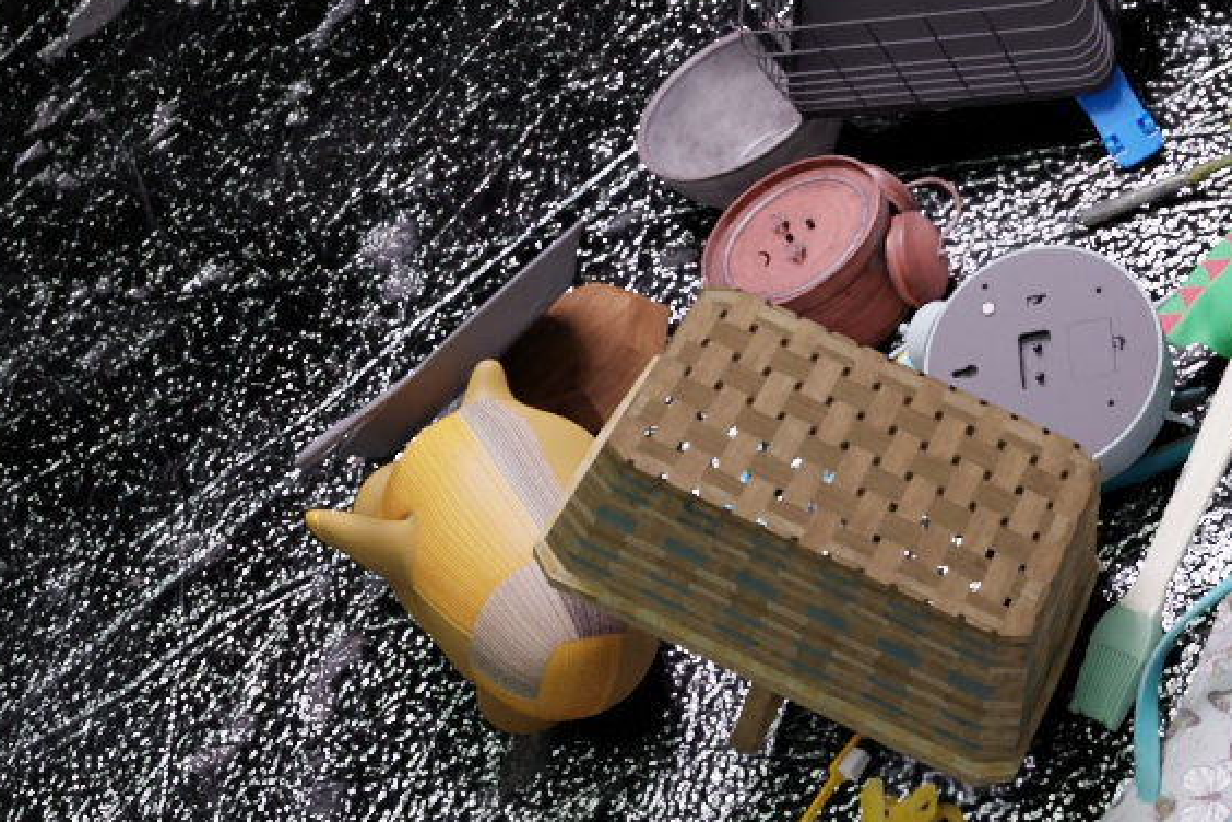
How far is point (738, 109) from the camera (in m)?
1.28
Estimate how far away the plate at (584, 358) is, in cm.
127.9
